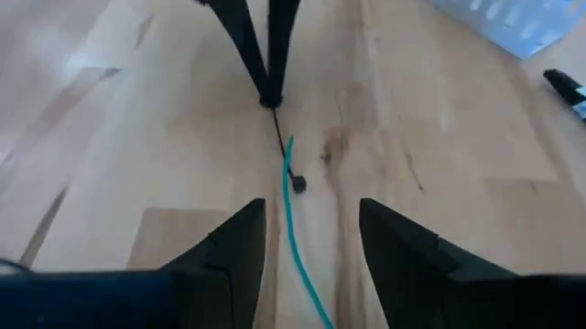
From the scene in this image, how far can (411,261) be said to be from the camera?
0.072m

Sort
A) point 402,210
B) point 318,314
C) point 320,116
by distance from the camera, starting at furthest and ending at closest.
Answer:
point 320,116, point 402,210, point 318,314

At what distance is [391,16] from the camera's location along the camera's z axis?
23.9 cm

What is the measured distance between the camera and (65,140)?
0.173 m

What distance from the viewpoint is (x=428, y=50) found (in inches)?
8.55

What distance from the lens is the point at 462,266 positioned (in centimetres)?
6.2

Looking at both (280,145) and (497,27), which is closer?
(280,145)

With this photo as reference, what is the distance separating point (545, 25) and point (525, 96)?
0.048 meters

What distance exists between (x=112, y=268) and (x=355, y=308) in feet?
0.366

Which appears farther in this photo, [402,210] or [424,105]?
[424,105]

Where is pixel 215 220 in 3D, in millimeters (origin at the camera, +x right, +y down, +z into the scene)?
(-38, 28, 148)

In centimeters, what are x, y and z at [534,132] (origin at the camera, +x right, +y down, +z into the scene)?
(14.7, -1.9, 17.8)

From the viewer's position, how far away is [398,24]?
23.4cm

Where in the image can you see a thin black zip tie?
(280, 137)

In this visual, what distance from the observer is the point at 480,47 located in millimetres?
220

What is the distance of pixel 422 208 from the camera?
151 mm

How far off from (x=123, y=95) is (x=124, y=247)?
0.341 feet

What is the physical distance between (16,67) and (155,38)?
0.312 ft
